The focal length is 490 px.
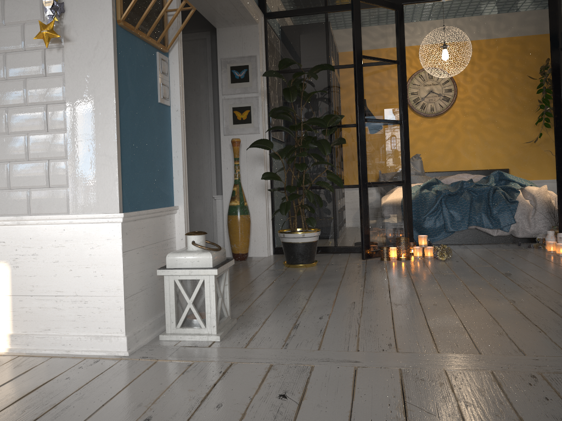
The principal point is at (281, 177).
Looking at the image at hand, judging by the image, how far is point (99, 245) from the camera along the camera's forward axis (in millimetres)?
2066

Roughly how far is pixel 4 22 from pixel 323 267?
109 inches

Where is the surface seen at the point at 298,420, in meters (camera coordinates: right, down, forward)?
(0.05, 0.71, 1.41)

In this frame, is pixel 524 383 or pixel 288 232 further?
pixel 288 232

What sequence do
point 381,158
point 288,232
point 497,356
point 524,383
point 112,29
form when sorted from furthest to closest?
point 381,158
point 288,232
point 112,29
point 497,356
point 524,383

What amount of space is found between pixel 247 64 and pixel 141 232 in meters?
2.80

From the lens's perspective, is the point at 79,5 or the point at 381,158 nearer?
the point at 79,5

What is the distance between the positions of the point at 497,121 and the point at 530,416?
6157 mm

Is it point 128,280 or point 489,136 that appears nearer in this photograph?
point 128,280

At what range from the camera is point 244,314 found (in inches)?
102

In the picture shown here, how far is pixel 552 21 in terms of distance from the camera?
429 cm

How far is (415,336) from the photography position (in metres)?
2.12

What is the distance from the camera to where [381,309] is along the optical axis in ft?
8.51

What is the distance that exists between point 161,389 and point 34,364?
653mm

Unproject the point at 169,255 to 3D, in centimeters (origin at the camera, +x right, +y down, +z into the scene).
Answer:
(-51, 36, 223)

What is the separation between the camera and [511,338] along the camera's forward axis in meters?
2.04

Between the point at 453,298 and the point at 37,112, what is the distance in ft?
7.70

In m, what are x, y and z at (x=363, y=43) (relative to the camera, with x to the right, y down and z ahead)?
(0.72, -1.17, 4.24)

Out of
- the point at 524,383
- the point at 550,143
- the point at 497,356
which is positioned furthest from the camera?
the point at 550,143

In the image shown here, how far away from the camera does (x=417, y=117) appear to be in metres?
7.08

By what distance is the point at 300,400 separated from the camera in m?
1.54

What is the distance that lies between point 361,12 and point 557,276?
2.59 meters

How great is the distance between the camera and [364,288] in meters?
3.12
